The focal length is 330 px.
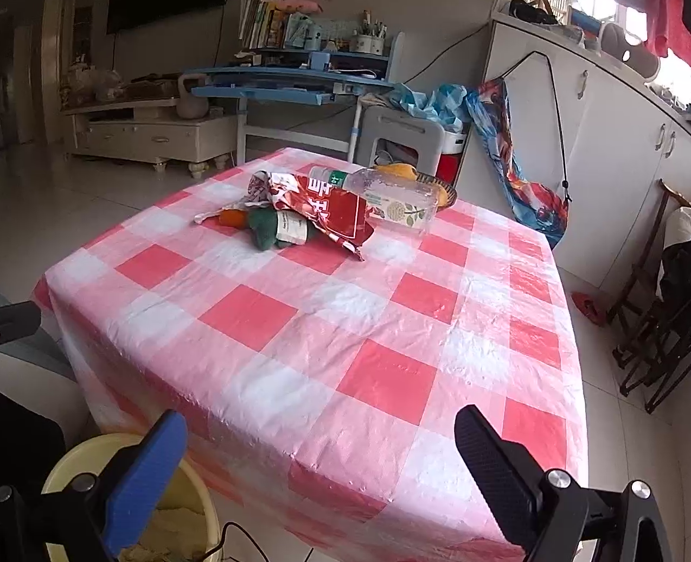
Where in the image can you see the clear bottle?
(391, 198)

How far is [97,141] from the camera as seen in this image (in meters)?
1.620

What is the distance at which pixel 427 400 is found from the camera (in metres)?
0.202

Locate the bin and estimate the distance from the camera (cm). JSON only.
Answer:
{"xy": [66, 471], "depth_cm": 22.7}

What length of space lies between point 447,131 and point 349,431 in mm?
1170

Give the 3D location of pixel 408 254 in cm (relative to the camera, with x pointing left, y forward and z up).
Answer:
(-6.7, 35.4, 2.8)

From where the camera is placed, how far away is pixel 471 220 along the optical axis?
0.474 meters

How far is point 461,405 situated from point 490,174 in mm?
1192

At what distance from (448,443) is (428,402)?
0.032m

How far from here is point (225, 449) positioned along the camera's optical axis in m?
0.182

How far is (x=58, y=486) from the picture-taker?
20.8 centimetres

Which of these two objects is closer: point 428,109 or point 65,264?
point 65,264

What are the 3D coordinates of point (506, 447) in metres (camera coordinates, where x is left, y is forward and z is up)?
(-0.047, 0.078, -0.045)

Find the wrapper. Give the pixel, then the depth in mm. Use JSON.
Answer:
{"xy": [326, 206], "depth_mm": 355}

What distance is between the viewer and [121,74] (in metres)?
1.726

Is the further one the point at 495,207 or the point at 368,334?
the point at 495,207

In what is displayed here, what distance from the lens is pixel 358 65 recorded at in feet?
4.127

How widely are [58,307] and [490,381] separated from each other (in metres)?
0.383

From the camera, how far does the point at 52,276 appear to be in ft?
0.742

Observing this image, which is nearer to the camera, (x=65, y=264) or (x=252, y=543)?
(x=65, y=264)
